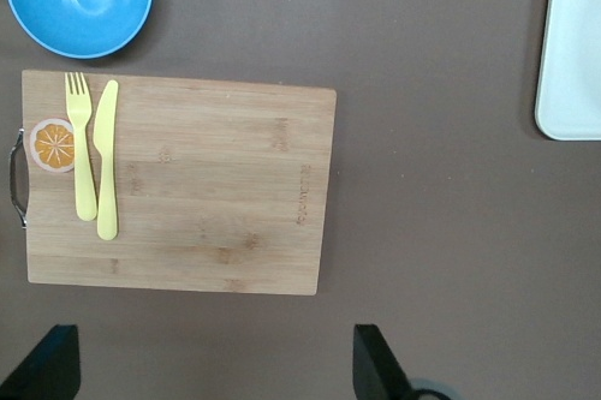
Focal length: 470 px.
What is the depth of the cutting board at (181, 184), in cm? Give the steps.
True span: about 32.1 cm
Edge pixels: (29, 176), (326, 192)
Apparent span = sqrt((326 - 29)^2 + (192 - 176)^2) = 297 px
Distance = focal length * true span / apparent span = 470 * 32.1 / 297 = 50.8 cm
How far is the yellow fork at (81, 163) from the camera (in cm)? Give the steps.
True span: about 15.6 cm
Edge pixels: (77, 74), (85, 220)
Apparent span = sqrt((85 - 77)^2 + (220 - 74)^2) = 146 px
Distance = focal length * true span / apparent span = 470 * 15.6 / 146 = 50.2 cm
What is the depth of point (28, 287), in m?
0.53
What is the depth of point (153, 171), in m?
0.50
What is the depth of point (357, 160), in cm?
52.5
